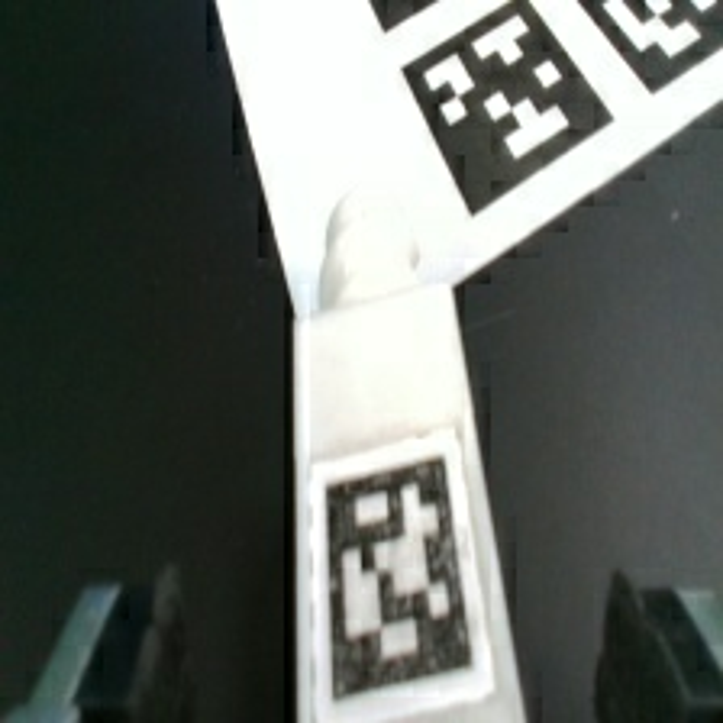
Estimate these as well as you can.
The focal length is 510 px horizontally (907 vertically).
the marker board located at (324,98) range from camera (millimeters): 174
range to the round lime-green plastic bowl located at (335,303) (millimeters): Not in view
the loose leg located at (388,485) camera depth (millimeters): 81
